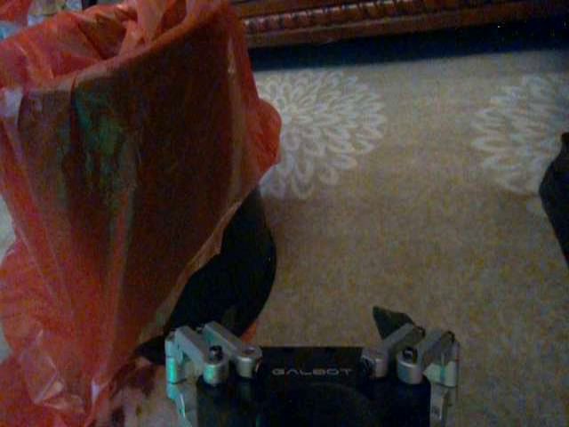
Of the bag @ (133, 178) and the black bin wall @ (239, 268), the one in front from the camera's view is the bag.
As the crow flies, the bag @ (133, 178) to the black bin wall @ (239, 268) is fifteen centimetres.
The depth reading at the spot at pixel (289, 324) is thirty-seven centimetres.
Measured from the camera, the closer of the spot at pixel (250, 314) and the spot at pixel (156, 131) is the spot at pixel (156, 131).
